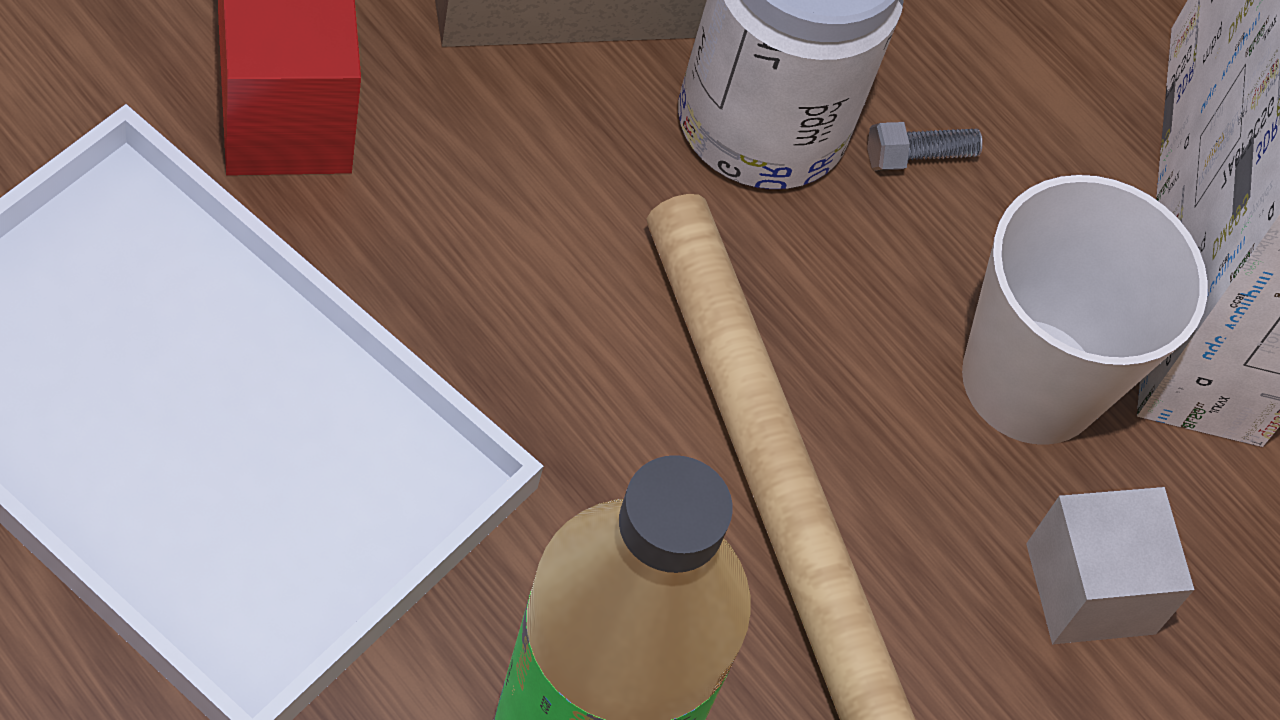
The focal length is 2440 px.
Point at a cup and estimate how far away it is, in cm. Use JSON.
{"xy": [1085, 296], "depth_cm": 95.1}
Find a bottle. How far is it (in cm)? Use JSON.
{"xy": [634, 606], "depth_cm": 69.3}
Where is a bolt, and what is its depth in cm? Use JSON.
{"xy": [917, 144], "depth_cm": 99.1}
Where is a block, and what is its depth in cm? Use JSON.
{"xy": [1109, 565], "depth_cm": 87.8}
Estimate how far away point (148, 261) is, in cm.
92.1
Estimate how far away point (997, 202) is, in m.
1.00
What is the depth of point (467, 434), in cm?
90.2
